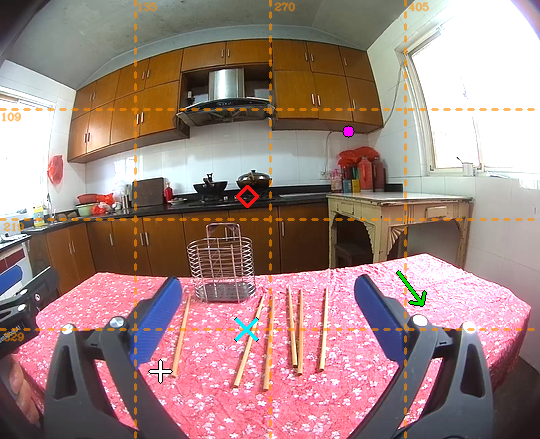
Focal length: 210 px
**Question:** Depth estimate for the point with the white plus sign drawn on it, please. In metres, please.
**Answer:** Roughly 0.21 meters

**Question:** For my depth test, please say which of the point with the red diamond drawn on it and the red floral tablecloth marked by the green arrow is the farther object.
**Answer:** The point with the red diamond drawn on it

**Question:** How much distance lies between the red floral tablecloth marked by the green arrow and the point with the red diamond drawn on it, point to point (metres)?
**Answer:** Roughly 1.56 meters

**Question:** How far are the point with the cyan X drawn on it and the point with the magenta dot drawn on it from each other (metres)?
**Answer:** Roughly 2.20 meters

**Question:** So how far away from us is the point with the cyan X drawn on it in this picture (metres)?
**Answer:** Roughly 0.33 meters

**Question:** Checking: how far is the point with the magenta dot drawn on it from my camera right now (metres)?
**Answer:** Roughly 1.98 meters

